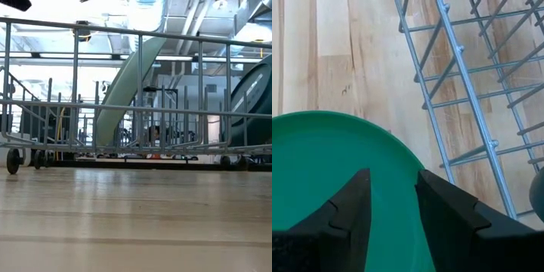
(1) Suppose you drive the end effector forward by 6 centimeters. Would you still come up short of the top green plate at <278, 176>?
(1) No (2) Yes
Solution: (2)
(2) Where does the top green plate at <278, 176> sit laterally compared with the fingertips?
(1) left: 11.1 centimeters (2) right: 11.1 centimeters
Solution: (1)
